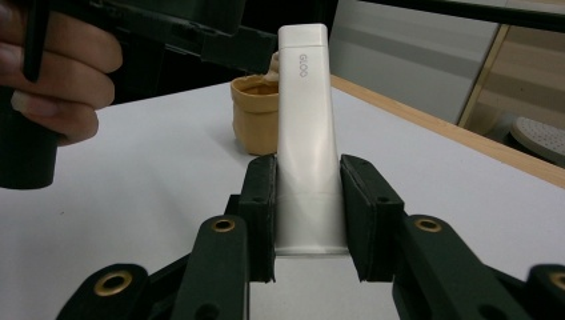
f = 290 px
What distance is point (276, 299) from the camera at? Measure in metres. Roughly is fine. Number only. 0.20
What's the straight distance from the tan cup at pixel (257, 114) over to point (331, 18)? Measure in metres. Roughly is fine. Number only. 1.31
What distance separates the tan cup at pixel (257, 114) from the camera? Measure in metres. Roughly is fine. Number only. 0.30
If you measured straight from point (253, 100) to the tube at pixel (305, 126) with a ruler, what would you get? Measure in metres. Roughly is fine. Number only. 0.21
distance camera the tube at pixel (305, 126)
Measure in metres. Roughly is fine. Number only. 0.09
Checking: how far is point (356, 274) from my camera right now? Measure in metres. Roughly is fine. Number only. 0.22
